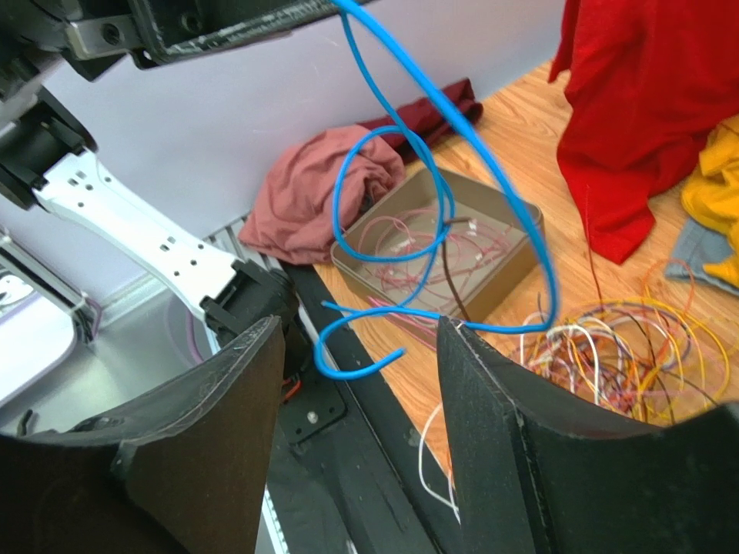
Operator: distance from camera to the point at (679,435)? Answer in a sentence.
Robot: The distance between the lens and the point at (679,435) is 0.040 m.
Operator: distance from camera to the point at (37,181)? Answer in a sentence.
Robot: The distance between the lens and the point at (37,181) is 0.441 m.
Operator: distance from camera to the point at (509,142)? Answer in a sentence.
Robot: The distance between the lens and the point at (509,142) is 0.699 m.
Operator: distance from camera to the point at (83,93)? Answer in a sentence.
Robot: The distance between the lens and the point at (83,93) is 0.598 m.
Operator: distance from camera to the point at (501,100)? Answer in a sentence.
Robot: The distance between the lens and the point at (501,100) is 0.767 m.
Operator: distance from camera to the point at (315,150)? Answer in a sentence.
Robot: The distance between the lens and the point at (315,150) is 0.697 m.
